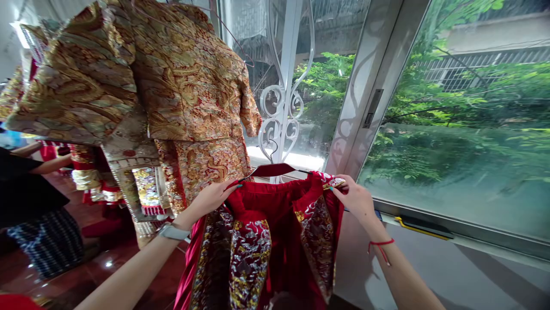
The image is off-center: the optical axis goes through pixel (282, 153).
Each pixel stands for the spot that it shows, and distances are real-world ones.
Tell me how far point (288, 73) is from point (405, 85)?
8.131ft

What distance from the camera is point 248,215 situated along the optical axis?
371mm

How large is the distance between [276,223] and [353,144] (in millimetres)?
509

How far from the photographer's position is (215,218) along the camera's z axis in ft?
1.205

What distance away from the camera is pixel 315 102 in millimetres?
3414

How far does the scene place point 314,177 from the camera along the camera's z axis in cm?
39.3

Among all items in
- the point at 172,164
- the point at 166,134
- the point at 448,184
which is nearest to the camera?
the point at 166,134

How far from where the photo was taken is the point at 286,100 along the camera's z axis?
0.370 metres

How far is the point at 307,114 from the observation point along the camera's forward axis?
385.4 cm

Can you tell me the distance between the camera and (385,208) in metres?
0.671

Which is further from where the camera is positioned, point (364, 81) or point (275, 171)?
point (364, 81)

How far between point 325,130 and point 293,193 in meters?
0.417

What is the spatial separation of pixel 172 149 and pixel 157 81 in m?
0.254

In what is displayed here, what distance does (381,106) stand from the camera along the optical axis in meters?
0.511

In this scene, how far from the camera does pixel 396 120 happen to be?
2.628m

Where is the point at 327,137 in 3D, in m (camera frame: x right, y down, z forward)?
(0.214, -0.101, 0.655)

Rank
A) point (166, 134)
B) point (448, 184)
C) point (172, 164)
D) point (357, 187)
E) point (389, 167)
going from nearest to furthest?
1. point (357, 187)
2. point (166, 134)
3. point (172, 164)
4. point (448, 184)
5. point (389, 167)

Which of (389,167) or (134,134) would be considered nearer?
(134,134)

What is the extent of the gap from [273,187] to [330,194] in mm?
181

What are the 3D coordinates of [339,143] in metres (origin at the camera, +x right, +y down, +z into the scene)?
(0.259, -0.060, 0.627)

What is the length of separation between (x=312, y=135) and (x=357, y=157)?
0.802 feet

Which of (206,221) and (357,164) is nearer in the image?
(206,221)

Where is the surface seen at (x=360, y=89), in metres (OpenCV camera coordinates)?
(0.292, -0.321, 0.518)
